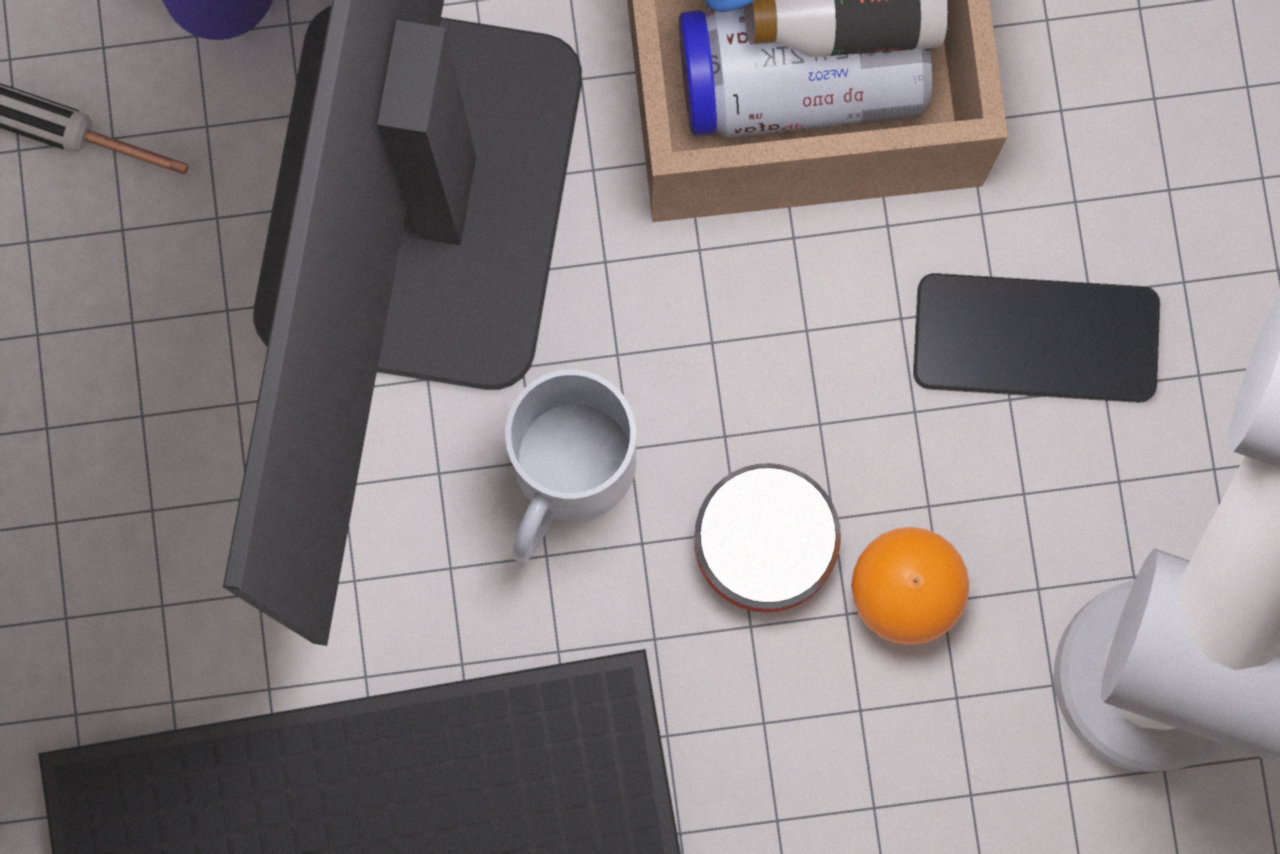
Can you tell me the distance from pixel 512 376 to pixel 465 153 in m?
0.138

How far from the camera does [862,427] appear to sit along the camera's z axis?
1.689 meters

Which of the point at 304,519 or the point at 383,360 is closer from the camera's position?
the point at 304,519

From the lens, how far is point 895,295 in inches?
66.95

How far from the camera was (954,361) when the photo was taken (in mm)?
1686

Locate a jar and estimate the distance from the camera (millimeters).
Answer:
(790, 82), 1641 millimeters

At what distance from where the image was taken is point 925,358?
5.533 ft

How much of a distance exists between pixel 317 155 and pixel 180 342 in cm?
45.1

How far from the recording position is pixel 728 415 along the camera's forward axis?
1690mm

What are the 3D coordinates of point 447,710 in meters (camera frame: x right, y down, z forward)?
(-0.112, 0.164, 1.647)

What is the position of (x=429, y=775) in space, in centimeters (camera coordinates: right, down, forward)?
(-12.2, 20.1, 164.2)

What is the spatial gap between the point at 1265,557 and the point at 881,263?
1.307ft

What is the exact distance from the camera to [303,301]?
1289mm

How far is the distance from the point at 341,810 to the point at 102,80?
46.5cm

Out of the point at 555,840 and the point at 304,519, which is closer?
the point at 304,519

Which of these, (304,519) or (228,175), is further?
(228,175)

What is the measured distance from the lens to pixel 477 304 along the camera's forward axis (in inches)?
66.53

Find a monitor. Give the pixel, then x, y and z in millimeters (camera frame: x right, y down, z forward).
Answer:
(349,252), at (-145, -87, 1414)

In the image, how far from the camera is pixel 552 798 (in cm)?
164.0
